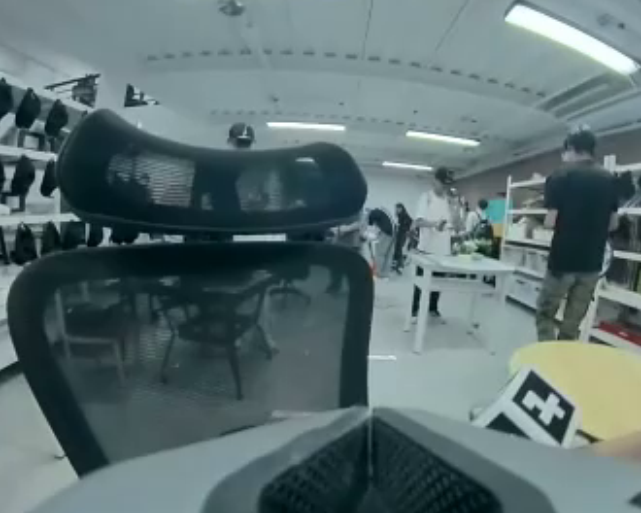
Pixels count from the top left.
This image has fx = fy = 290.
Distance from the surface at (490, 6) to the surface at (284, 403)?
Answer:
283 cm
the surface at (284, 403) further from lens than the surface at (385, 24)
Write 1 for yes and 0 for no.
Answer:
0
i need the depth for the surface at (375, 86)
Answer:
340 cm
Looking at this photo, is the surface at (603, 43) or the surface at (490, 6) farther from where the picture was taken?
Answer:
The surface at (490, 6)
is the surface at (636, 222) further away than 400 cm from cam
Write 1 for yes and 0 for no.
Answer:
0
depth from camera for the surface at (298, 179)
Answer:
39 cm
